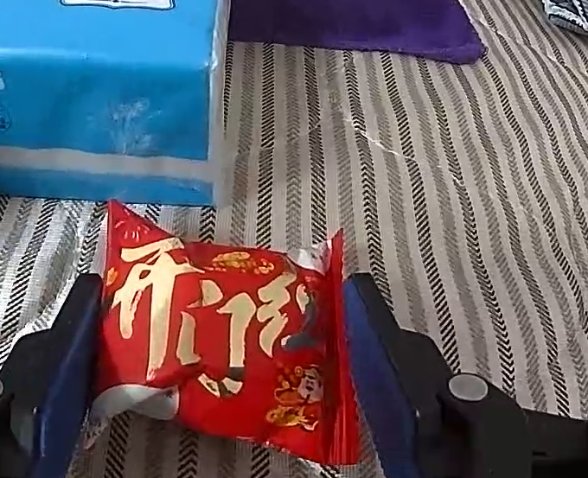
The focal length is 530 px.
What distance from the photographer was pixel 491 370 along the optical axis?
132 mm

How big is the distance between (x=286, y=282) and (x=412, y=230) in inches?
2.38

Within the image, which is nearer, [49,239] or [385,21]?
[49,239]

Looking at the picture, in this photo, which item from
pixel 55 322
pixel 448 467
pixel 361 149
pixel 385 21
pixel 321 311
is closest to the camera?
pixel 448 467

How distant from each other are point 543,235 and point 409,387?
0.343 feet

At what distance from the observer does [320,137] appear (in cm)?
17.4

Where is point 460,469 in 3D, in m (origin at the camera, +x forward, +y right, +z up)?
(0.070, 0.024, -0.034)

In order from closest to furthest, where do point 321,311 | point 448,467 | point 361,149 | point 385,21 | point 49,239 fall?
point 448,467
point 321,311
point 49,239
point 361,149
point 385,21

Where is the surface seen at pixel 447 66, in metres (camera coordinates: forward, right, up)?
(0.208, 0.066, 0.069)

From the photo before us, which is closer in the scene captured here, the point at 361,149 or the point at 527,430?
the point at 527,430

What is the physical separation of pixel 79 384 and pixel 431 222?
0.112 meters

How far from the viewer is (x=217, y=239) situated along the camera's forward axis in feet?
0.481

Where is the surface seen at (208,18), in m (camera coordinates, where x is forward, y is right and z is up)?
(0.113, -0.019, 0.050)

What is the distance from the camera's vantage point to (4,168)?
13.1 centimetres

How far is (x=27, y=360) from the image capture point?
8.2 centimetres

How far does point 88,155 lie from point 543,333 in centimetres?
13.4

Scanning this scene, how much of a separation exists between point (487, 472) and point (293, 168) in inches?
4.57

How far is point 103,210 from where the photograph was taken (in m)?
0.146

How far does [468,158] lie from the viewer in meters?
0.178

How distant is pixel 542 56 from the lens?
22.3 centimetres

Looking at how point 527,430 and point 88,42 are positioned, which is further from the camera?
point 88,42

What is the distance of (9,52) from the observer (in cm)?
10.1

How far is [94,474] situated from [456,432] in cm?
7.8
